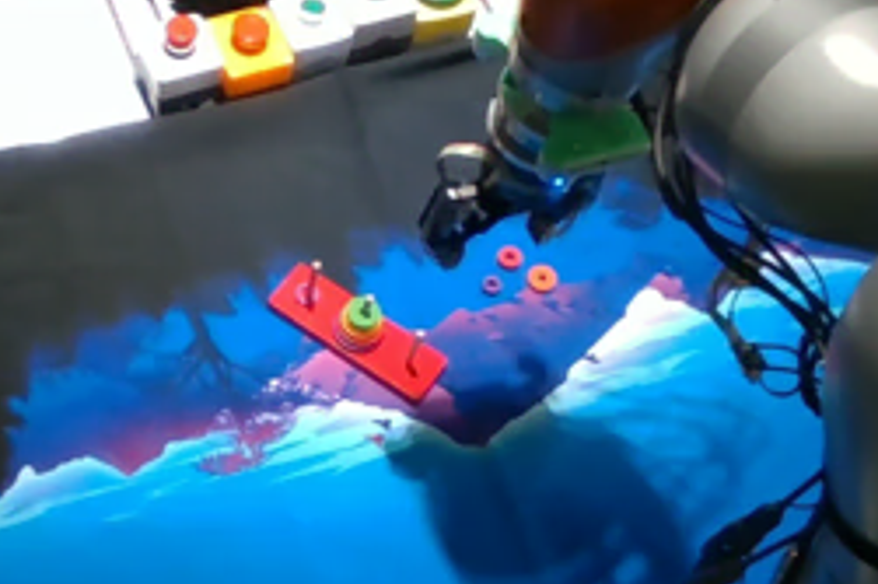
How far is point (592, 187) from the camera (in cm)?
128.1
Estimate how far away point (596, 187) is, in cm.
128.2
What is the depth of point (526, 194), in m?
1.213
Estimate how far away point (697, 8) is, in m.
1.004
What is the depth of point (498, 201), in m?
1.250
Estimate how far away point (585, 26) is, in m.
1.015
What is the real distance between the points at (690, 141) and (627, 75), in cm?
17.6
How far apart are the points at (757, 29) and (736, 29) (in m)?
0.013
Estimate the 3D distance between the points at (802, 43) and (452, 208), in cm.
41.9
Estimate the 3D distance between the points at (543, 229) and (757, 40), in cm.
48.7
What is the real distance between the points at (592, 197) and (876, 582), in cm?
53.2
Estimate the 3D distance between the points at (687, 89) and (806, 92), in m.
0.080
